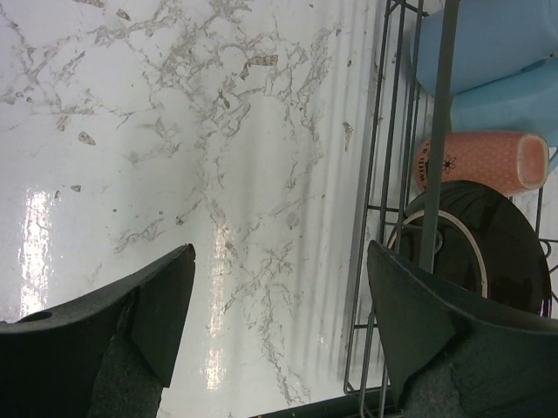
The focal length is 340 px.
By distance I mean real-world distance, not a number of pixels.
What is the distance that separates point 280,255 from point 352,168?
10.7 cm

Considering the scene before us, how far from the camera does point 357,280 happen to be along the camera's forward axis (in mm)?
327

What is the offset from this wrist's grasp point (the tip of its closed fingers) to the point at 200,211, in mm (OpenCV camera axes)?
(-62, -18, 112)

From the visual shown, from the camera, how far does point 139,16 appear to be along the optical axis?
0.781ft

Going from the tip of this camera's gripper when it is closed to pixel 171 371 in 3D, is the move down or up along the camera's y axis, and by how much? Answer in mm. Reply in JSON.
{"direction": "down", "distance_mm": 37}

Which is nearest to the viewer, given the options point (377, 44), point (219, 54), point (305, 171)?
point (219, 54)

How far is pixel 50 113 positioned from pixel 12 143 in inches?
1.12

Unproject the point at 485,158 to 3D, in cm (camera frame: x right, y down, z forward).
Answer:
(16.2, -4.2, 27.2)

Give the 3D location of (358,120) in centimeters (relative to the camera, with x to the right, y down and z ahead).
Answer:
(7.1, -8.5, 32.3)

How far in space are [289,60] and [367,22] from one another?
0.319 feet

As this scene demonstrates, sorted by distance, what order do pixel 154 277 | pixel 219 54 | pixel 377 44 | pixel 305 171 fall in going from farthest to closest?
1. pixel 377 44
2. pixel 305 171
3. pixel 219 54
4. pixel 154 277

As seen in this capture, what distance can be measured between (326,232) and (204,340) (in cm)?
13.7

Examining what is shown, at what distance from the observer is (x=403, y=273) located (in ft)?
0.345

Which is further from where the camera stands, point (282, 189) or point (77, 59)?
point (282, 189)

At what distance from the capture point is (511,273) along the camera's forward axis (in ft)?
0.677

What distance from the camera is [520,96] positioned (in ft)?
0.917

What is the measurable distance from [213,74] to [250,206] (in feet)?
0.350

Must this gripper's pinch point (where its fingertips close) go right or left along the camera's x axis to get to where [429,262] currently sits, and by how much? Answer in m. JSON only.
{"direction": "right", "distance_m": 0.092}

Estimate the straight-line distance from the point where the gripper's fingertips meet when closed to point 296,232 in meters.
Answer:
0.149

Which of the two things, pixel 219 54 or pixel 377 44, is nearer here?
pixel 219 54

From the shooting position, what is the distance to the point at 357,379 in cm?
32.9

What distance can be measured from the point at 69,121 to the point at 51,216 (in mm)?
63

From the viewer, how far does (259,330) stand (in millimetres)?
286

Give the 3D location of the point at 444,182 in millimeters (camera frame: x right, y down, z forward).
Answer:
(130, -23, 277)

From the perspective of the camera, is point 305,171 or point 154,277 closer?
point 154,277

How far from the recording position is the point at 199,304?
26.3 centimetres

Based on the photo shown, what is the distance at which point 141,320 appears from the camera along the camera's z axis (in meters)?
0.094
